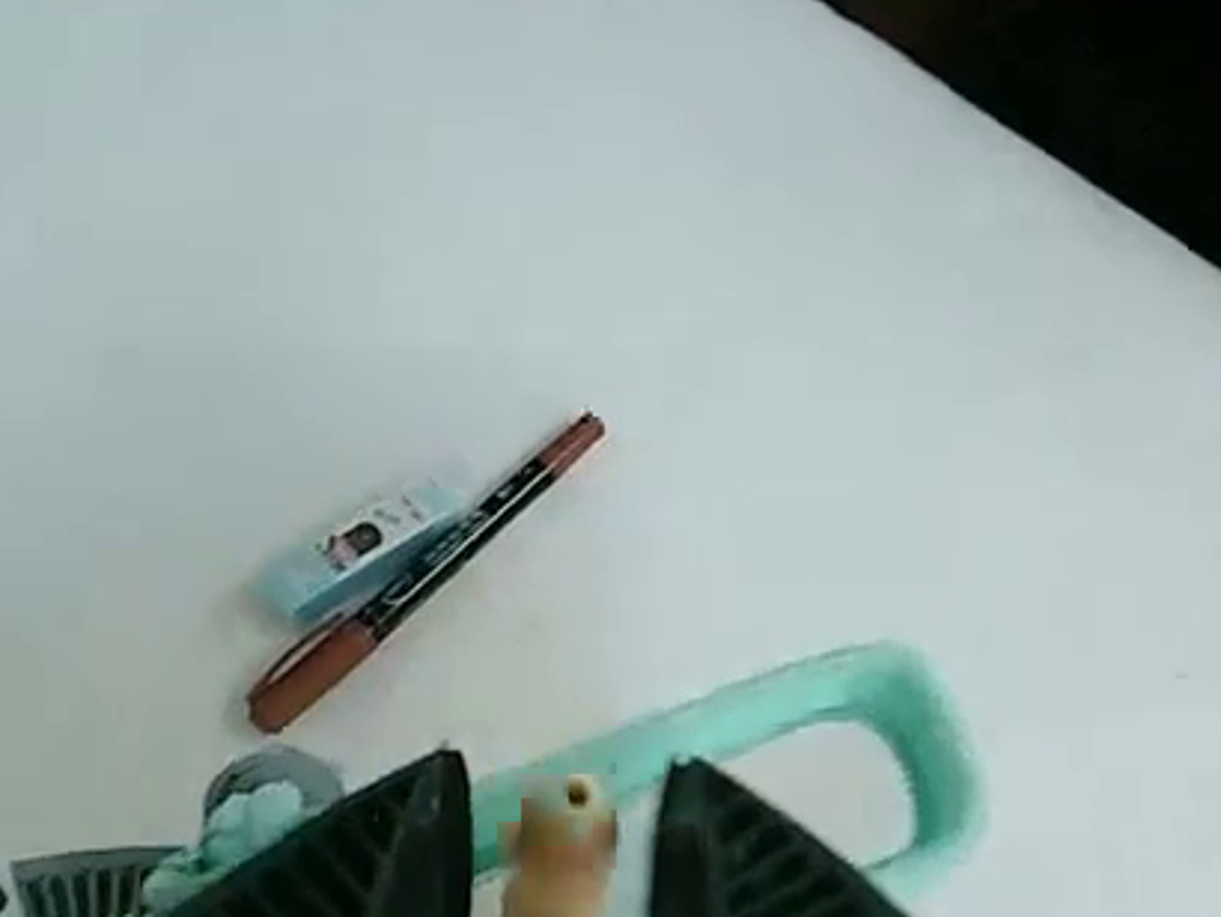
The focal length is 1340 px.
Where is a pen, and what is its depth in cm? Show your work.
Position in the image: (338, 644)
Opposite edges: (250, 719), (602, 431)
Size in pixels = √((602 − 250)² + (719 − 431)²) = 455 px
Real size ≈ 13.8 cm
Distance = focal length × real size ÷ size in pixels = 1340 × 13.8 ÷ 455 = 40.6 cm
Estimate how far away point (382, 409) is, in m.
0.43
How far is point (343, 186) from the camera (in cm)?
46.8
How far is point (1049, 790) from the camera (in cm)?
38.6
